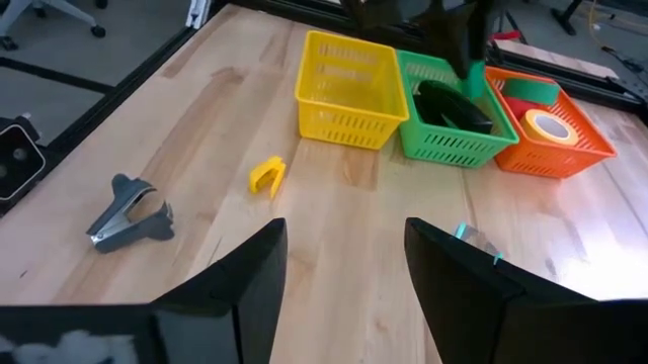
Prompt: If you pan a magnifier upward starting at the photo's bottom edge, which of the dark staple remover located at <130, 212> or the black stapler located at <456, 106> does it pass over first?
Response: the dark staple remover

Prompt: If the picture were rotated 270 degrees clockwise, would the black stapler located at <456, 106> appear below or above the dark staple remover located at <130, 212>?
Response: above

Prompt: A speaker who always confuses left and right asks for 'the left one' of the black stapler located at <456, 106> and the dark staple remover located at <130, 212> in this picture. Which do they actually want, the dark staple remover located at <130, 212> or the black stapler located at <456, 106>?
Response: the black stapler

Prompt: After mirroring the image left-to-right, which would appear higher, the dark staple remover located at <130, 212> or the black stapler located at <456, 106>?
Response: the black stapler

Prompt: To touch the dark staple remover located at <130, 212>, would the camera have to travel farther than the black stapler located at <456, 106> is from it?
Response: no

